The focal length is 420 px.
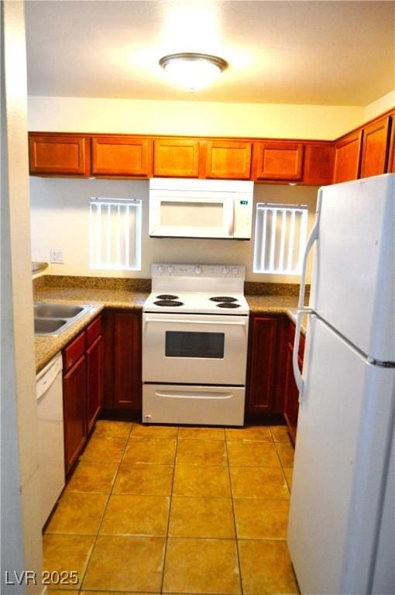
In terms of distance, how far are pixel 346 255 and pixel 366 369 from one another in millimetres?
373

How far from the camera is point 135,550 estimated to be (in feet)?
6.43

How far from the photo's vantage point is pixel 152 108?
3.35 meters

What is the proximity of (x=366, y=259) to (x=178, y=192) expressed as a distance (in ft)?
6.99

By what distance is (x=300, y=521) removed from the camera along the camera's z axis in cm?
172

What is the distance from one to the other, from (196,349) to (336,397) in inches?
69.4

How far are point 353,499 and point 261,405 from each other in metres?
2.00

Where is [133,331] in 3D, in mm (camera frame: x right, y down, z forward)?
(-473, 255, 3121)

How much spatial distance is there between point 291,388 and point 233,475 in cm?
75

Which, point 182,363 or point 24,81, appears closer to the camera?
point 24,81

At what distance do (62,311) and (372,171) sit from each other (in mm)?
2220

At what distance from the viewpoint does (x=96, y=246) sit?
141 inches

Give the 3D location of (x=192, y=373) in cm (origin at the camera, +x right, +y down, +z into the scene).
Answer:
(-4, 56, 308)

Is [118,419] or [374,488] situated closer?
[374,488]

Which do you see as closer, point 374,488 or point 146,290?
point 374,488

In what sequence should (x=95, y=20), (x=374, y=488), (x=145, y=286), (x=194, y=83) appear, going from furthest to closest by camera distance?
(x=145, y=286)
(x=194, y=83)
(x=95, y=20)
(x=374, y=488)

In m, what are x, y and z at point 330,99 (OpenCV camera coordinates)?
(0.99, -1.47, 3.13)

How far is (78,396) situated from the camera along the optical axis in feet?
8.23

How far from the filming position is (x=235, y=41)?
2.11 meters

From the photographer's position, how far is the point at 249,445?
9.68 ft

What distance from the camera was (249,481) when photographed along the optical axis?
2521 mm

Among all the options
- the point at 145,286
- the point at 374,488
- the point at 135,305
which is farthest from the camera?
the point at 145,286

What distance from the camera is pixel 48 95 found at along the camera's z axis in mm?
3318
